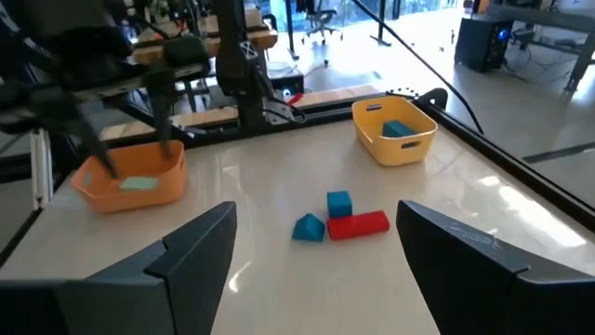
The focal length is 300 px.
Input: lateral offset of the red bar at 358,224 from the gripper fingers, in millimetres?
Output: 69 millimeters to the right
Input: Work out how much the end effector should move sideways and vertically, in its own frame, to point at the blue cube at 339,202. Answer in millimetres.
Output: 47 millimeters to the right, 127 millimeters down
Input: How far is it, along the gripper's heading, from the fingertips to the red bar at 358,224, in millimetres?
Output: 234 millimeters
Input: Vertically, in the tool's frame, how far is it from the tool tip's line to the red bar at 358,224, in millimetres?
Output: 148 millimeters down
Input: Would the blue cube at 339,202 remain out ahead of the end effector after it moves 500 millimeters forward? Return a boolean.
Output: false
